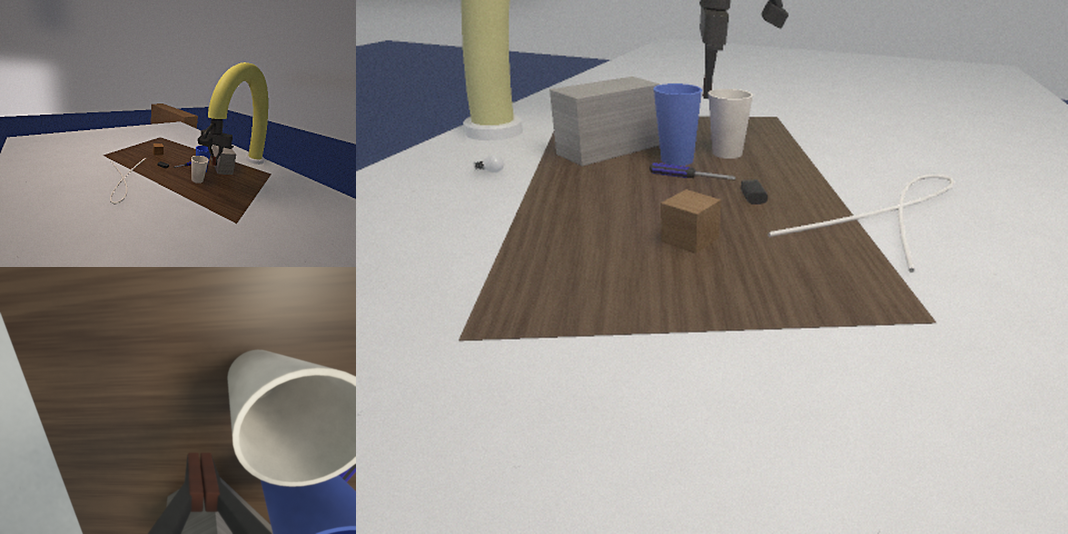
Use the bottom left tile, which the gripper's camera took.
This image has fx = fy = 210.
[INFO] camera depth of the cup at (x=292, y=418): 6in
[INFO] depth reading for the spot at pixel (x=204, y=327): 7in
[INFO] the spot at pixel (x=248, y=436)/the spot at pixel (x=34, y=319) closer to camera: the spot at pixel (x=248, y=436)
